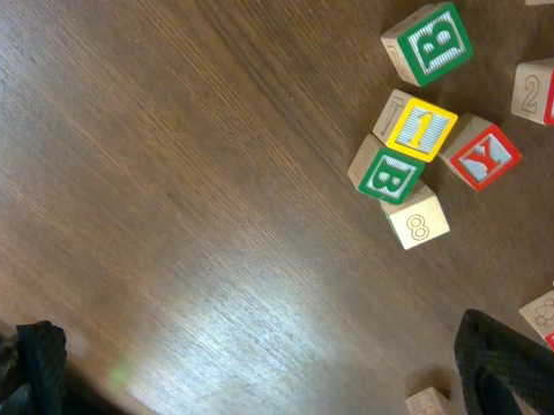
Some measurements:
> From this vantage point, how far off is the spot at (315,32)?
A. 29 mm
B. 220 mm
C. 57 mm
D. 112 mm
B. 220 mm
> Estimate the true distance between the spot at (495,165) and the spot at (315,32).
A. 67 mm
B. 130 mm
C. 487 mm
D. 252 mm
B. 130 mm
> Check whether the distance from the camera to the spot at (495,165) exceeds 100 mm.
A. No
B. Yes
B. Yes
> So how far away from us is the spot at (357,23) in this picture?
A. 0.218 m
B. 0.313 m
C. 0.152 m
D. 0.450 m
A. 0.218 m
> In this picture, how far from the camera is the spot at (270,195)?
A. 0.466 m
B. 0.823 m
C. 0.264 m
C. 0.264 m
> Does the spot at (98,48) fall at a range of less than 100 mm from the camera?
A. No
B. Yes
A. No
